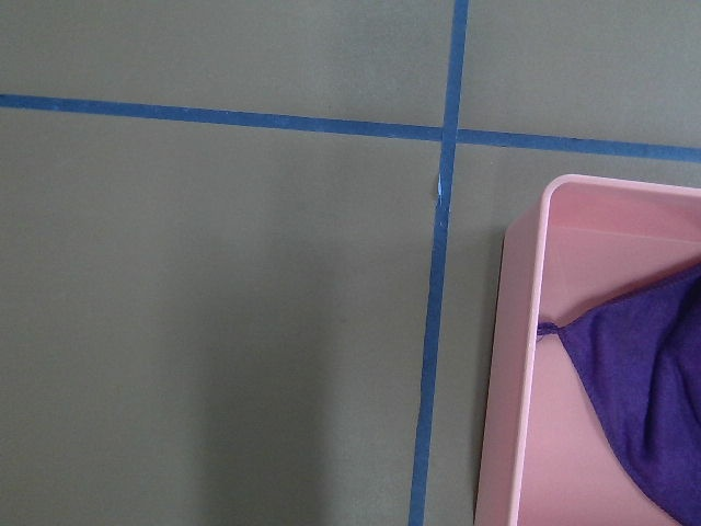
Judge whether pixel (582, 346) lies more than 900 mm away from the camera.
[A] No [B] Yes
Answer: A
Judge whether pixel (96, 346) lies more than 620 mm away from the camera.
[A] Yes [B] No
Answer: B
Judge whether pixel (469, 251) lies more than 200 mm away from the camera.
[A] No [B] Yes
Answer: B
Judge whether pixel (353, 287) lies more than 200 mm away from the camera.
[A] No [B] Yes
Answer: B
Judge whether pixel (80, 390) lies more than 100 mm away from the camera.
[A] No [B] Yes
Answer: B
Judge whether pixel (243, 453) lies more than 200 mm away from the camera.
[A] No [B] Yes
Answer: B
